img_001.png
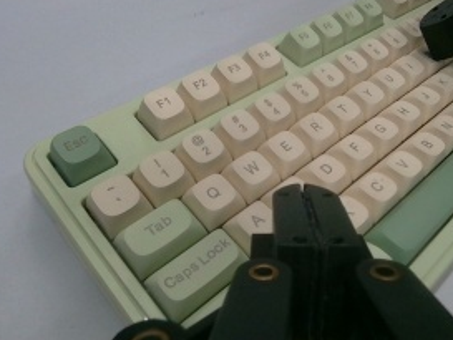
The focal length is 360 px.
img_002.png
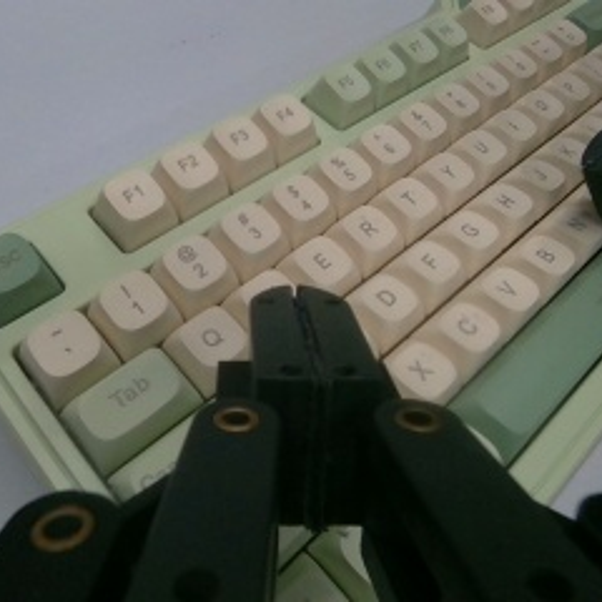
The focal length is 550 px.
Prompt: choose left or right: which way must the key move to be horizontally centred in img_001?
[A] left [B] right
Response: [B] right

